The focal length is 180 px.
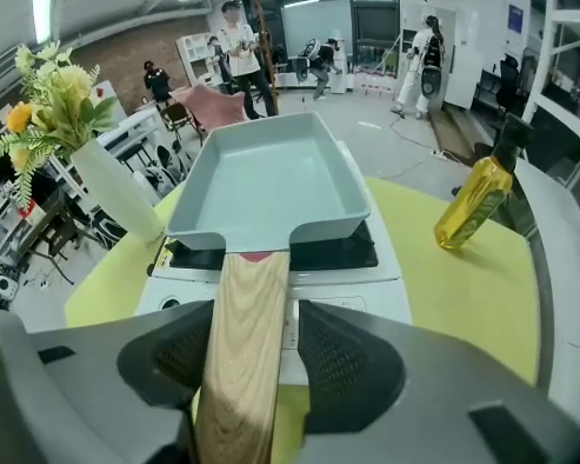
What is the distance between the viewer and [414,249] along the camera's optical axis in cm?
26.3

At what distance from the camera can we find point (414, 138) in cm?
191.2

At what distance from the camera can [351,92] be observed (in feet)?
10.263

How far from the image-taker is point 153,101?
2523 mm

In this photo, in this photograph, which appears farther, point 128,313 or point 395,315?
point 128,313

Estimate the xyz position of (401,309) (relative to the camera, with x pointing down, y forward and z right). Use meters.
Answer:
(0.063, 0.134, 0.092)

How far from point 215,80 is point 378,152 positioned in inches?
158.70

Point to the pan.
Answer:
[270,179]

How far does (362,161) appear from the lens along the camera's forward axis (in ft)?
5.526

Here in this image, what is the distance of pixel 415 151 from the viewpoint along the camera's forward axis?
1745mm

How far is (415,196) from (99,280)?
0.678 meters

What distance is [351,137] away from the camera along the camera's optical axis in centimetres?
197.6

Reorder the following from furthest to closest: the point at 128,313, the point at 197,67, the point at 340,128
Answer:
the point at 197,67
the point at 340,128
the point at 128,313

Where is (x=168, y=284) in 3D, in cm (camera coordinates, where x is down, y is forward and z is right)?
(5.7, 15.6, -12.2)

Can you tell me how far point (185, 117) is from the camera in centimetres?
202.0

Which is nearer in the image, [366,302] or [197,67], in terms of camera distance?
[366,302]

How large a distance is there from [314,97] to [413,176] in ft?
8.443

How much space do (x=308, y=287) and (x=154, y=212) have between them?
31.6 centimetres
